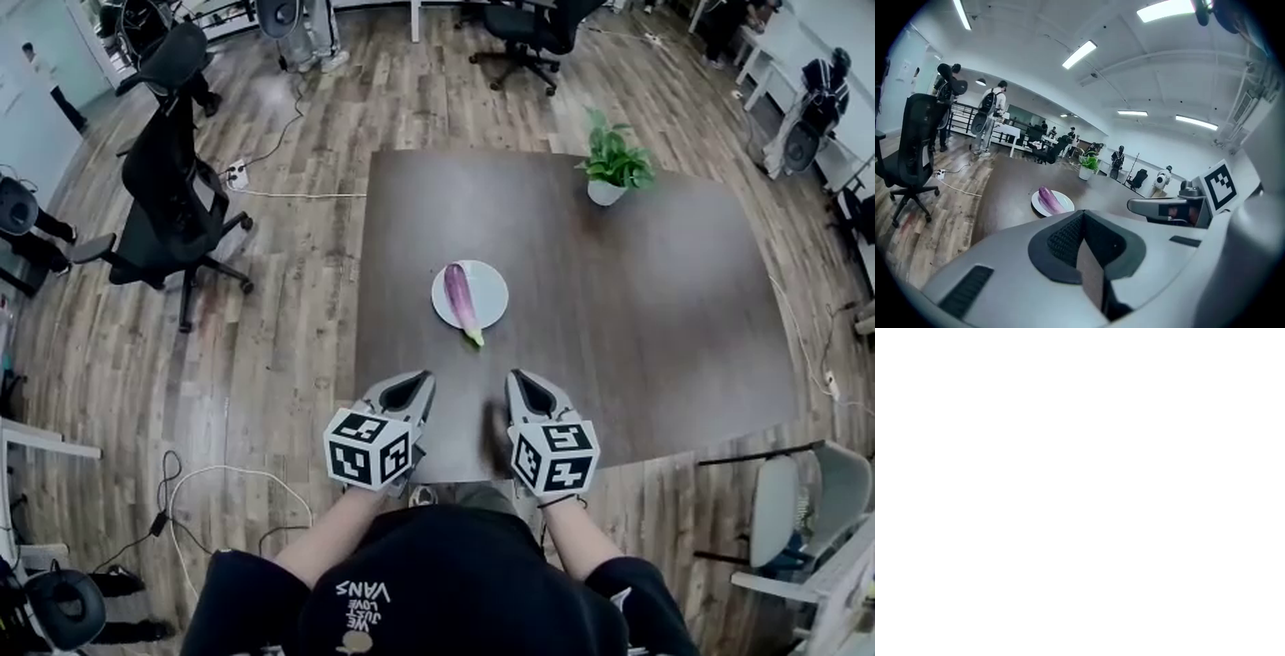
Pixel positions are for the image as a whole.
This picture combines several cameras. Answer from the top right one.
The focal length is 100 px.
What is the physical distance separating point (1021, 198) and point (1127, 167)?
4745 mm

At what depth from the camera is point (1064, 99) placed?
11.707 ft

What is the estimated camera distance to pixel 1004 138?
289.7 cm

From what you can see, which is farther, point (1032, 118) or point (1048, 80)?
point (1032, 118)

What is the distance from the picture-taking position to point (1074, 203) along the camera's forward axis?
40.3 cm

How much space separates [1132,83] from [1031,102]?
14.051ft

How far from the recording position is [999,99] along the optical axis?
56.58 inches

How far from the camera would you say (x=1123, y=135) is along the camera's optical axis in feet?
15.526

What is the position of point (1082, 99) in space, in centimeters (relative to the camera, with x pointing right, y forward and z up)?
(5.3, 389.8, 294.2)

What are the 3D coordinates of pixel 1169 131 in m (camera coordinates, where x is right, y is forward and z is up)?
(4.013, 3.380, 1.472)

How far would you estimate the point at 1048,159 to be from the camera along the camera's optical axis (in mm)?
2307

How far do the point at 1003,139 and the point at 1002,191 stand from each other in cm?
361.1

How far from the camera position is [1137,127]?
4.350 metres

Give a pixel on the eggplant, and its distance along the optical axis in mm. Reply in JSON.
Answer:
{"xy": [1046, 197], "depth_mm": 314}

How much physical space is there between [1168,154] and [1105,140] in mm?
3172

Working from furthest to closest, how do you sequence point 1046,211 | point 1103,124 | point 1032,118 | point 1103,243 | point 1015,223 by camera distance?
1. point 1103,124
2. point 1032,118
3. point 1046,211
4. point 1015,223
5. point 1103,243

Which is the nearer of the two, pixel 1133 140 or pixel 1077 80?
pixel 1077 80

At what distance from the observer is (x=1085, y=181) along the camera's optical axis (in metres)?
0.746
